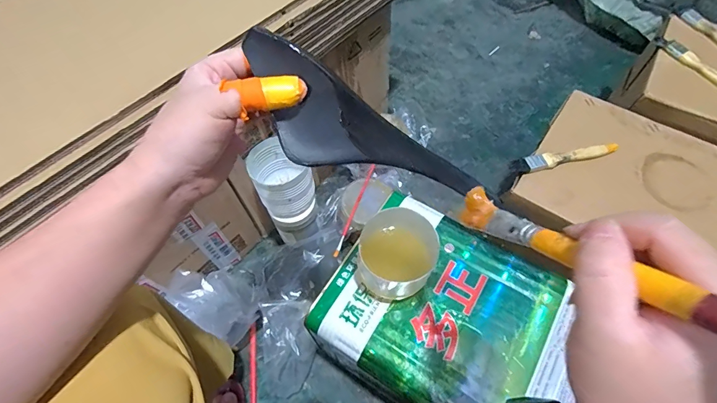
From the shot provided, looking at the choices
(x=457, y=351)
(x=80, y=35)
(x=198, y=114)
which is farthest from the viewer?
(x=80, y=35)

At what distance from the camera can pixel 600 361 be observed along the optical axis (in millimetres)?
165

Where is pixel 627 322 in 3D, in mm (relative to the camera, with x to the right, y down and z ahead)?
(111, 50, 158)

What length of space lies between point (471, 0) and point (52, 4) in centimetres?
101.6

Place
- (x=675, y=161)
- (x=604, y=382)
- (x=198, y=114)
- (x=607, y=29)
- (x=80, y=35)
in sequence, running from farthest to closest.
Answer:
(x=607, y=29) > (x=80, y=35) > (x=675, y=161) > (x=198, y=114) > (x=604, y=382)

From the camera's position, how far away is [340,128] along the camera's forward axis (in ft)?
0.896

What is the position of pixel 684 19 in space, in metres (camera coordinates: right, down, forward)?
(0.573, -0.320, 0.672)

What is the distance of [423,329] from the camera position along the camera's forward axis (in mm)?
459

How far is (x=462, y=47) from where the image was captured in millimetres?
1034

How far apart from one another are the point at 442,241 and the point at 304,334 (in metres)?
0.309

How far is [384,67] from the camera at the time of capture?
77.8 cm

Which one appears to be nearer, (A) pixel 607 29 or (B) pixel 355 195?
(B) pixel 355 195

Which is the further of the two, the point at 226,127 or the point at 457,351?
the point at 457,351

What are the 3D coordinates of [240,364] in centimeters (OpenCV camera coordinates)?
(-20.7, 28.5, 66.9)

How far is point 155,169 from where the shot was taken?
0.247 meters

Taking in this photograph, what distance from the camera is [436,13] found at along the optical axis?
1102 mm

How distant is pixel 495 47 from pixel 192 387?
105.5 centimetres

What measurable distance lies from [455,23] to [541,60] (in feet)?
0.849

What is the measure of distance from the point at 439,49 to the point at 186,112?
3.036 ft

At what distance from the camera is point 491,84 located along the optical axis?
38.04 inches

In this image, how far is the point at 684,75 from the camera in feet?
2.205

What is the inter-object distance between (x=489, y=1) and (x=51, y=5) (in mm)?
1055

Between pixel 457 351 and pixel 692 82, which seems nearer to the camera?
pixel 457 351
